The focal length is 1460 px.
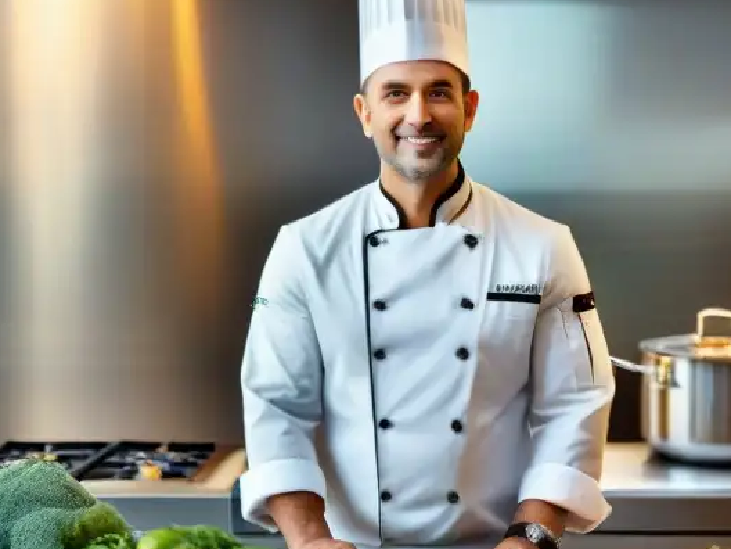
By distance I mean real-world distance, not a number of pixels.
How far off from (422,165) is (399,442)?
461 mm

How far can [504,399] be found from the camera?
7.44ft

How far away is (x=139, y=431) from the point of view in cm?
338

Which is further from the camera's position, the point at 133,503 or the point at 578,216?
the point at 578,216

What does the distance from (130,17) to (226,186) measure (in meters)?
0.44

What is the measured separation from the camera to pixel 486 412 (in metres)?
2.26

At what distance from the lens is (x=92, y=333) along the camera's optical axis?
11.1 ft

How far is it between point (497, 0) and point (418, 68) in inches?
49.2

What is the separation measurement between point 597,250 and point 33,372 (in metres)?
1.32

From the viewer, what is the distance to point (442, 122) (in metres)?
2.06

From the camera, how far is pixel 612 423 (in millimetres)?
3278

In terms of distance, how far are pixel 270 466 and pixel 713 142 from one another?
1585 millimetres

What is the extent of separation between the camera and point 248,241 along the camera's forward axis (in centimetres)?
334

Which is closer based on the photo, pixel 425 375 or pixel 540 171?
pixel 425 375

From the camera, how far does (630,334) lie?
10.9 ft

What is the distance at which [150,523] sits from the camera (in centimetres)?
273

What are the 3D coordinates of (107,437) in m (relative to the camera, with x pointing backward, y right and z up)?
(-3.39, -0.59, -0.37)

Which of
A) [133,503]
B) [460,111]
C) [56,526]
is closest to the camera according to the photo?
[56,526]

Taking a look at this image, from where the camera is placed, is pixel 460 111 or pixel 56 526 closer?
pixel 56 526

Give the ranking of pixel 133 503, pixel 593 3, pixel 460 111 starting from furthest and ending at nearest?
pixel 593 3
pixel 133 503
pixel 460 111

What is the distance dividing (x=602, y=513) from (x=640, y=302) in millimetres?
1220

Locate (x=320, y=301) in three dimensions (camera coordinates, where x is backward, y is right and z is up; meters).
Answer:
(-2.24, -0.07, -0.04)

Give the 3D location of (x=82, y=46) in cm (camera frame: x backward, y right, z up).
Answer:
(-332, -64, 51)
